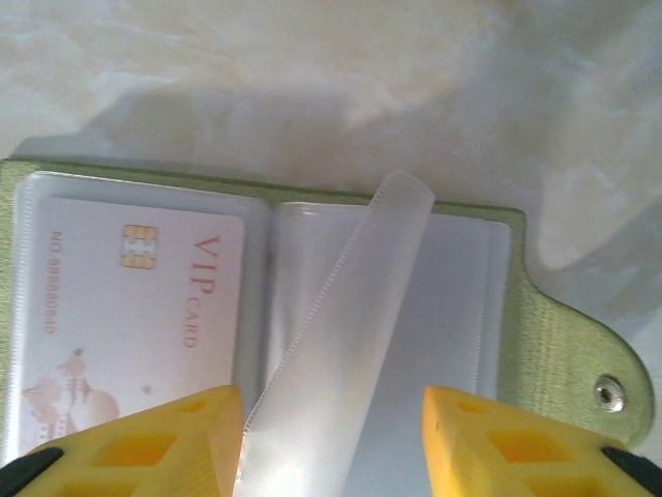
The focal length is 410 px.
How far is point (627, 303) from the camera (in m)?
0.145
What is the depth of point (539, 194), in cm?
13.8
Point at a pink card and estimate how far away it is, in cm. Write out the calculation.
Location: (134, 311)
Edge pixels: (23, 326), (234, 347)
Apparent span = √((234 - 23)² + (347 - 326)²) = 212 px
Physical span ≈ 5.5 cm
Depth = focal length × physical span / apparent span = 410 × 5.5 / 212 = 10.6 cm
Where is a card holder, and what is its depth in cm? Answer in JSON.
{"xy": [564, 331], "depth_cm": 13.1}
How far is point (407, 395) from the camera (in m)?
0.123
